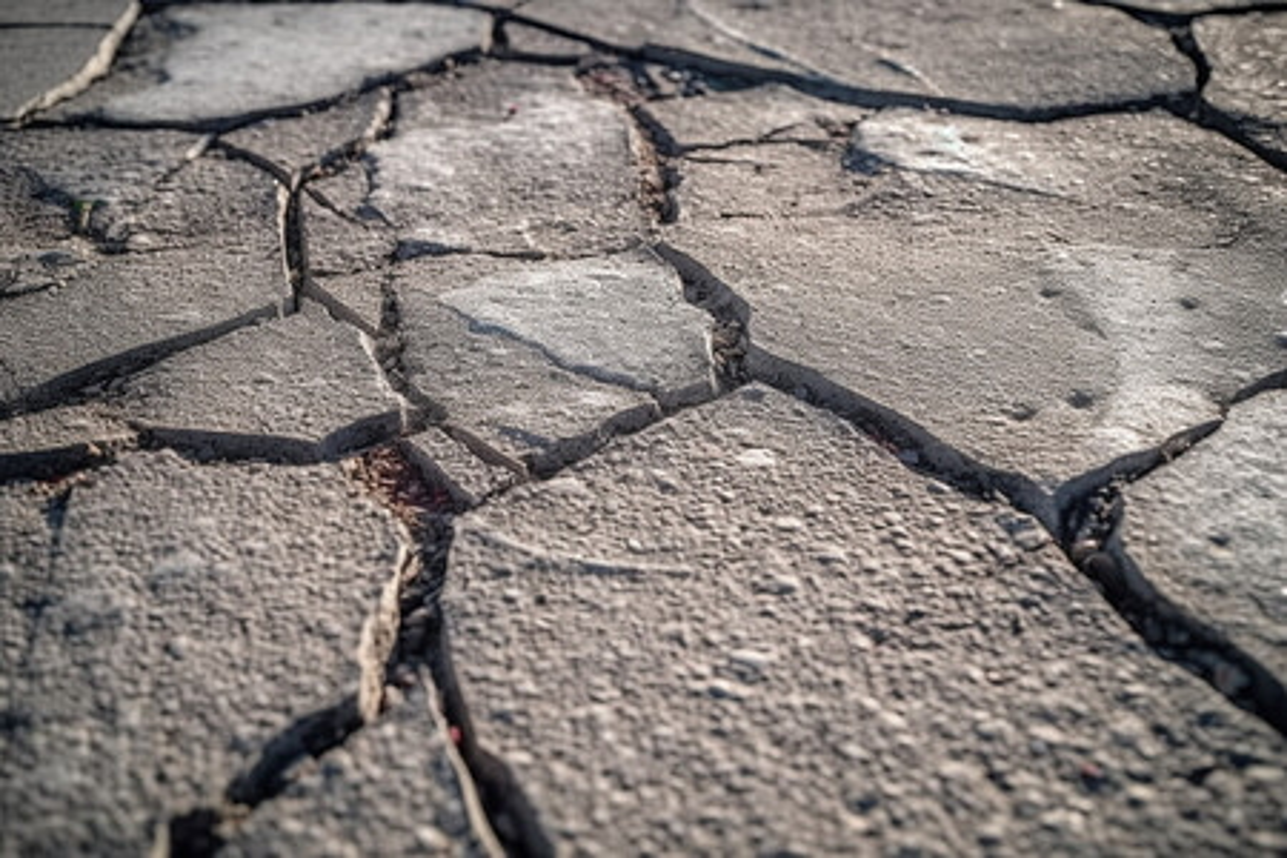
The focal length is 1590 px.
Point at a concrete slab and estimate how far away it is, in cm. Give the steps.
Location: (267, 393)
Opposite edges: (112, 401), (390, 390)
Apparent size = sqrt((390 - 112)^2 + (401 - 390)^2) = 278 px
True size: about 18.7 cm
Distance from the camera = focal length * true size / apparent size = 1590 * 18.7 / 278 = 107.0 cm
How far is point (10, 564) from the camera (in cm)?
95.7
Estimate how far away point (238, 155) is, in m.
1.348
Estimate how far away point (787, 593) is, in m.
0.938
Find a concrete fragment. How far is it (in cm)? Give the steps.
Location: (550, 347)
Opposite edges: (401, 338), (704, 356)
Apparent size = sqrt((704 - 401)^2 + (356 - 338)^2) = 304 px
True size: about 21.2 cm
Distance from the camera = focal length * true size / apparent size = 1590 * 21.2 / 304 = 110.9 cm
